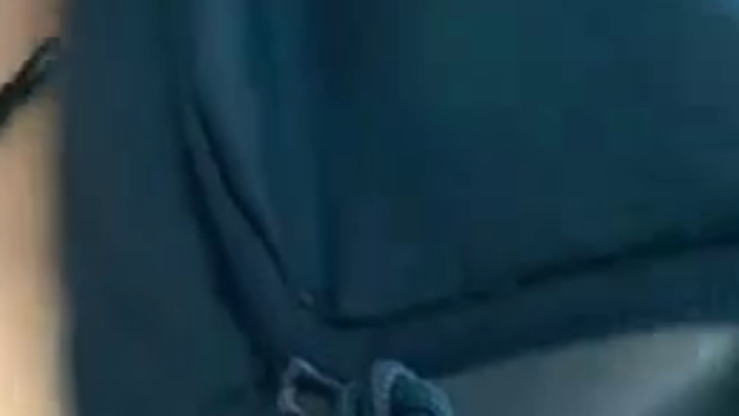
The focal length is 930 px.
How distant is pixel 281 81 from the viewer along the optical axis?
0.536 ft

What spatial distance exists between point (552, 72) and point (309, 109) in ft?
0.13

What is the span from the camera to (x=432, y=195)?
5.90 inches

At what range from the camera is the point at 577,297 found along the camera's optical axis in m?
0.14

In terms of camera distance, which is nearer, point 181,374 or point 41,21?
point 181,374

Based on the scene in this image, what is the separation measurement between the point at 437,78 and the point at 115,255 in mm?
66

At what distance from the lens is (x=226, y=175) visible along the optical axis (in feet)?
0.52

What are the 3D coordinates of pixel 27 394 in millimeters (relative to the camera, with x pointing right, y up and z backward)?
(-66, -36, -168)

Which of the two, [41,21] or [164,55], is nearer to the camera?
[164,55]

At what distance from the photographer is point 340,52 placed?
0.531ft

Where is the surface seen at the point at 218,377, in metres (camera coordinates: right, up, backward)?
(-0.027, -0.029, -0.157)

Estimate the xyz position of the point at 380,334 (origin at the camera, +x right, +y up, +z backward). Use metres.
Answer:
(0.001, -0.020, -0.146)

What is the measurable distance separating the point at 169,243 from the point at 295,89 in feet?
0.12

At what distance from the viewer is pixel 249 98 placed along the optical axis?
0.16 metres

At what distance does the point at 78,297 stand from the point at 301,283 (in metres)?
0.05

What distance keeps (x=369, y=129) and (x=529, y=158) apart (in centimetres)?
2.6

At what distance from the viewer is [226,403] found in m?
0.16

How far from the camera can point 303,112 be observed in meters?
0.16

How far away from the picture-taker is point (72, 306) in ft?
0.57

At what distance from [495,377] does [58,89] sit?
0.12 metres
